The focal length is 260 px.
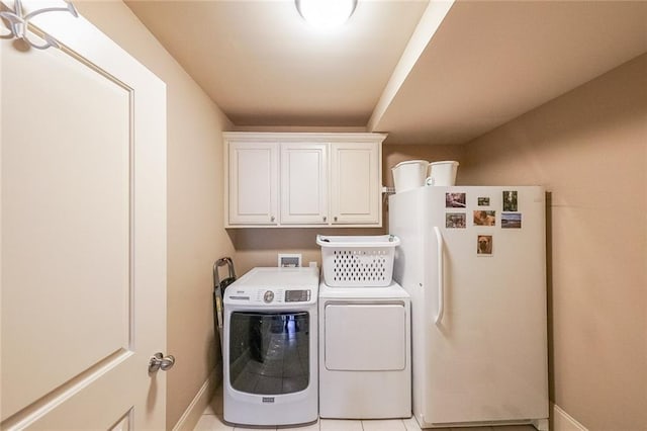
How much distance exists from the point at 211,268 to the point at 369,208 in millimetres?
1444

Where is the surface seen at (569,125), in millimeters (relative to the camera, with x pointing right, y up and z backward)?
(1488, 541, -1555)

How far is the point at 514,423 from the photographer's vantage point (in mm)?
1726

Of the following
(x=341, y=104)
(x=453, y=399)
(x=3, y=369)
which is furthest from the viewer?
(x=341, y=104)

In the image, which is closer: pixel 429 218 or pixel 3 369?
pixel 3 369

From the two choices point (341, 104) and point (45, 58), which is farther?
point (341, 104)

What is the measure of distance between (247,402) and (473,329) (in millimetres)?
1558

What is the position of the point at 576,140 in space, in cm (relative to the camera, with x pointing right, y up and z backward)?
(148, 44, -151)

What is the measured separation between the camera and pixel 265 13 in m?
1.18

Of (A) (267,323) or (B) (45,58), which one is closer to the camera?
(B) (45,58)

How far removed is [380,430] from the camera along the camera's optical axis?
5.54 feet

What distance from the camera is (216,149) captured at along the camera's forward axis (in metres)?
2.15

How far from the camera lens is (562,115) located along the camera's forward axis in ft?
5.26

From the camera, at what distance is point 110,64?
736 mm

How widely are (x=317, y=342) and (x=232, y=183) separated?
1.51m

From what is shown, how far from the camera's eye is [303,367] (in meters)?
1.76

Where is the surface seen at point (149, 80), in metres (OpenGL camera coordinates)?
(-0.62, 0.48, -0.91)

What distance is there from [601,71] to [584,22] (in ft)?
1.80

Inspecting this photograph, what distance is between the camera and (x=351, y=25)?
4.12ft

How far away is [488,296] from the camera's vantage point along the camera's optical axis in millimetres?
1622

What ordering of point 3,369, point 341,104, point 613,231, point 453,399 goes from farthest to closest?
point 341,104
point 453,399
point 613,231
point 3,369

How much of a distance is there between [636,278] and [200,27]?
246 cm

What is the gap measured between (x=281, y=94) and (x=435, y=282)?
5.69ft
